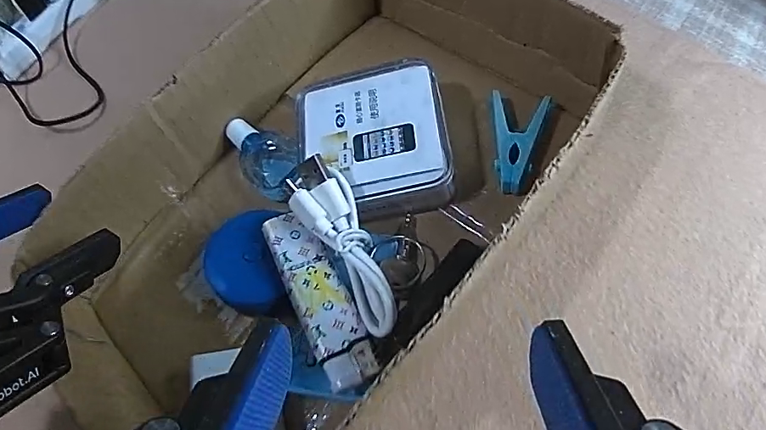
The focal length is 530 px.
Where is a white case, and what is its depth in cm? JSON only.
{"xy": [377, 138], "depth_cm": 23.4}
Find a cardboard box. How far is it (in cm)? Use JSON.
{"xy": [577, 83], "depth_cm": 24.5}
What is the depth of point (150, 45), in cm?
35.3
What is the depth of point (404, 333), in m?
0.206
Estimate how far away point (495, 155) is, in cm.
25.0
